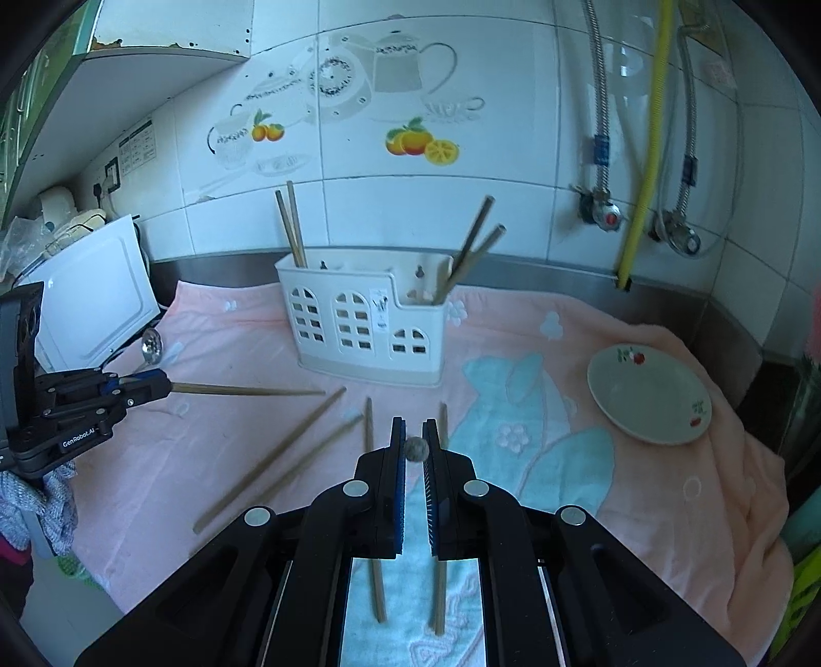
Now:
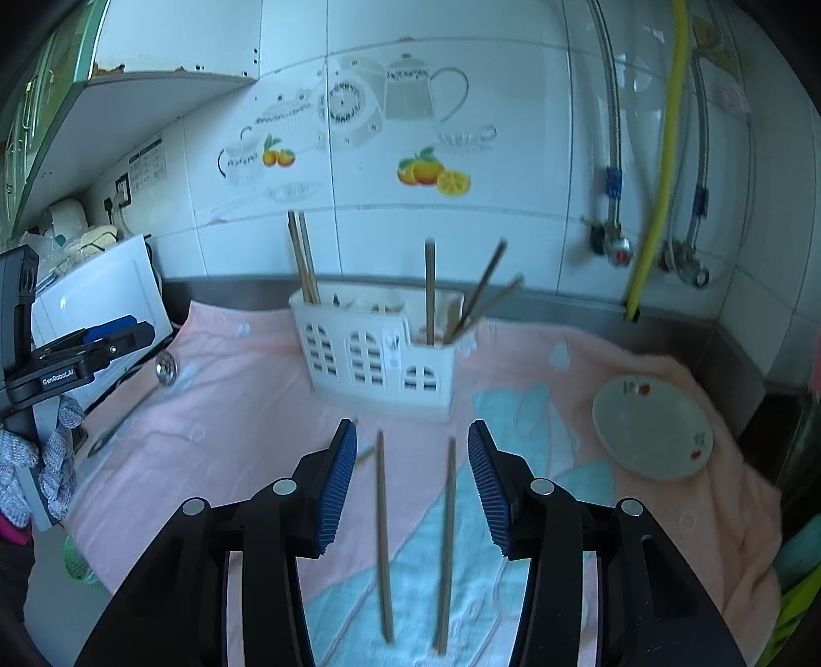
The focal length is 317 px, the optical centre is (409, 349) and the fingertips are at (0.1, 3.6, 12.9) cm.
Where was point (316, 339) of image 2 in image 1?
[302, 305]
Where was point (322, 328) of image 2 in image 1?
[308, 291]
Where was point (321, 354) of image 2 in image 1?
[308, 320]
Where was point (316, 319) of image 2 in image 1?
[303, 282]
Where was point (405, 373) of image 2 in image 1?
[393, 336]
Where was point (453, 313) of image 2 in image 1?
[442, 274]
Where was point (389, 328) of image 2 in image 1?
[376, 288]
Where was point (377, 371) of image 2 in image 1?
[364, 335]
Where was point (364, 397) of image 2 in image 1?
[352, 364]
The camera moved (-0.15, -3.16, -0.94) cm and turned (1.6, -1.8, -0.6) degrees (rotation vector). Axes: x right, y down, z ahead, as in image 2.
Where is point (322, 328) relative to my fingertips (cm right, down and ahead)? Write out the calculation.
In image 1: (308, 291)
Lens distortion: too large to triangulate
Estimated depth ≈ 34.5 cm
Right of the camera ≈ -9.8 cm
Down from the camera ≈ -2.4 cm
From the fingertips = (right, down, depth) − fingertips = (-9.8, -2.4, 34.5) − (0.1, 3.6, 12.9) = (-9.9, -6.0, 21.6) cm
Would the fingertips close on that exact spot? no
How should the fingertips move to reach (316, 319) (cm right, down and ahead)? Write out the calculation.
In image 1: (303, 282)
Lens distortion: too large to triangulate
Estimated depth ≈ 34.2 cm
Right of the camera ≈ -10.4 cm
Down from the camera ≈ -3.3 cm
From the fingertips = (right, down, depth) − fingertips = (-10.4, -3.3, 34.2) − (0.1, 3.6, 12.9) = (-10.5, -6.9, 21.3) cm
Would the fingertips close on that exact spot? no
